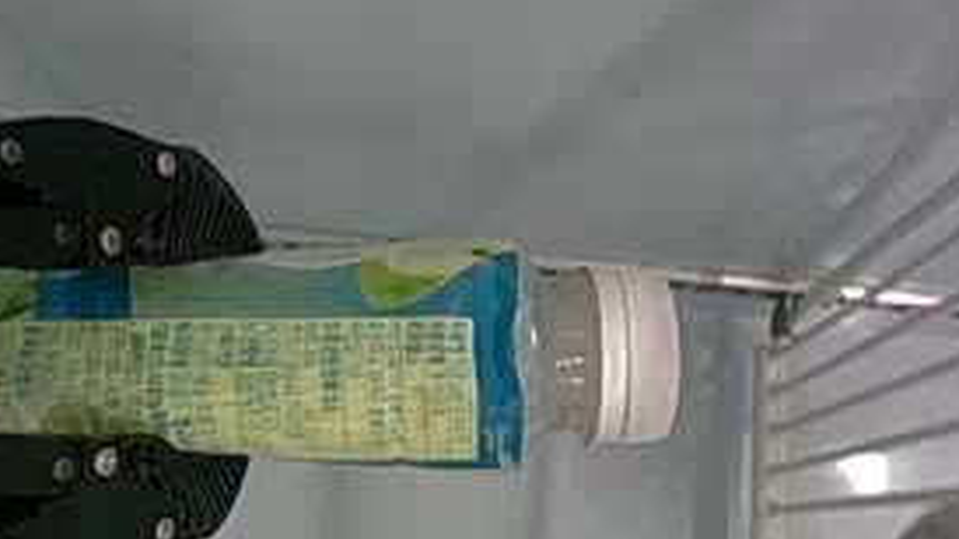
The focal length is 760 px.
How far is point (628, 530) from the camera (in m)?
0.35
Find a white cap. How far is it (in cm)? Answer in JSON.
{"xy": [638, 341], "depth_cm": 14.3}
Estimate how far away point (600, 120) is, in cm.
21.9
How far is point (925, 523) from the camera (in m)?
0.21
